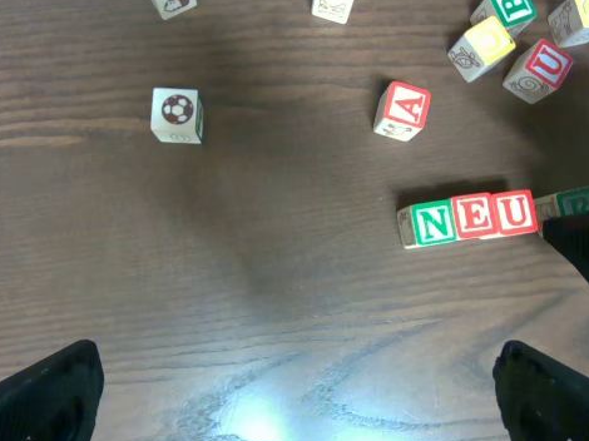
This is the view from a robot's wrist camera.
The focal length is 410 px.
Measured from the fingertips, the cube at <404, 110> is 235 millimeters away.
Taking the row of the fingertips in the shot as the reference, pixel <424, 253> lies above it.
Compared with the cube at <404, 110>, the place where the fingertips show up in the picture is lower.
